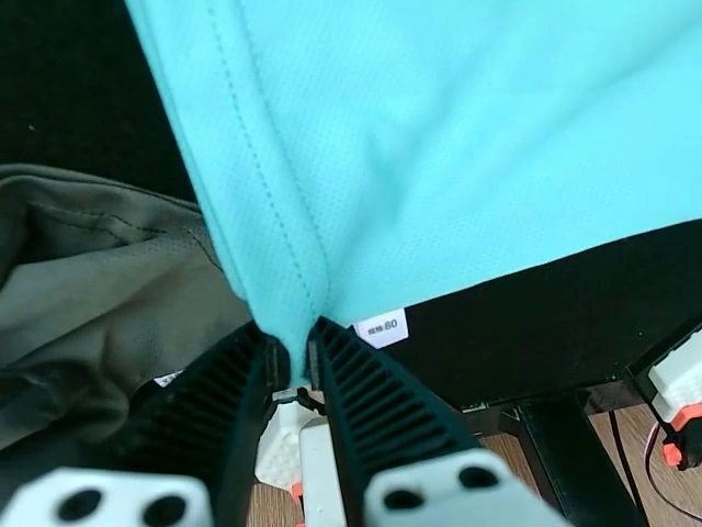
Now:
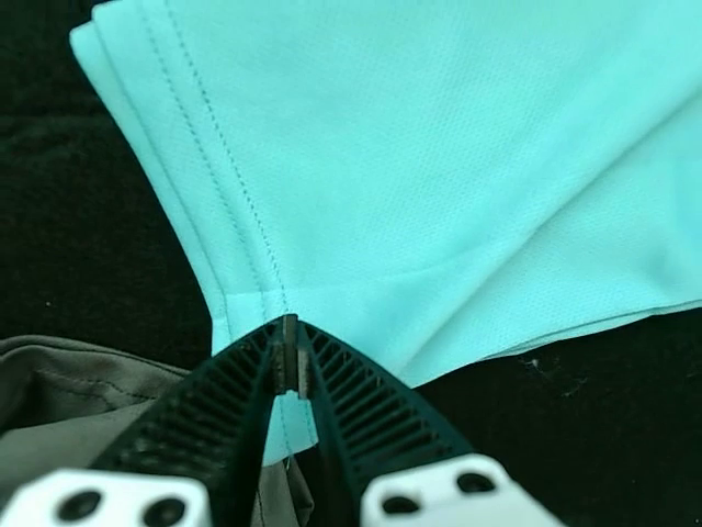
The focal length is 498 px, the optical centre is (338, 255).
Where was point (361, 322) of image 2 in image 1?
[391, 157]
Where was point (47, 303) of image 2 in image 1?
[30, 127]
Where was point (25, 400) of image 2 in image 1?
[25, 234]
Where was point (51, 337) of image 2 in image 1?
[41, 166]
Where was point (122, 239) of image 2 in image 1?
[112, 51]
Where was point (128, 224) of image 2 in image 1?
[119, 31]
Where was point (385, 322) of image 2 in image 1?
[416, 157]
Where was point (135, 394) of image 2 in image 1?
[145, 228]
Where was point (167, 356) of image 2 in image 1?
[174, 188]
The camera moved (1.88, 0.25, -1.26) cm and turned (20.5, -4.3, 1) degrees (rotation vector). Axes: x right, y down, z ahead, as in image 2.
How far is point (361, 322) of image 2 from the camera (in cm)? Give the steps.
Match in image 1: (391, 157)
Lens distortion: small
Without the rotation = (391, 157) rotated by (-20.5, 4.3, -1) degrees = (429, 336)
Shift in x = 429 - 361 = 68 px
Pixels from centre = 429 - 338 = 91 px
Depth = (focal length · move right - pixels from centre · move ahead) / shift = (498 · 1.88 - 91 · (-1.26)) / 68 = (936.24 - (-114.66)) / 68 = 1050.9 / 68 = 15.5 cm
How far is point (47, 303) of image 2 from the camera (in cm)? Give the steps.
Match in image 1: (30, 127)
Lens distortion: small
Without the rotation = (30, 127) rotated by (-20.5, 4.3, -1) degrees = (86, 314)
Shift in x = 86 - 47 = 39 px
Pixels from centre = 86 - 338 = -252 px
Depth = (focal length · move right - pixels from centre · move ahead) / shift = (498 · 1.88 - (-252) · (-1.26)) / 39 = (936.24 - 317.52) / 39 = 618.72 / 39 = 15.9 cm
